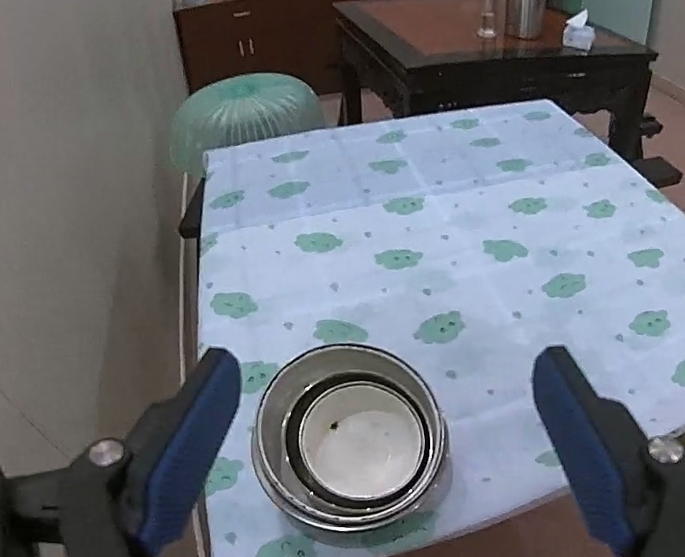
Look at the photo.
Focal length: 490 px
The distance from the camera to the spot at (478, 477) is 0.434 meters.
Judging by eye, the spot at (414, 97) is 1.219 meters from the camera.
The spot at (589, 322) has a depth from the camera of 0.561 meters.
The camera sees the spot at (521, 128) at a depth of 0.939 meters.
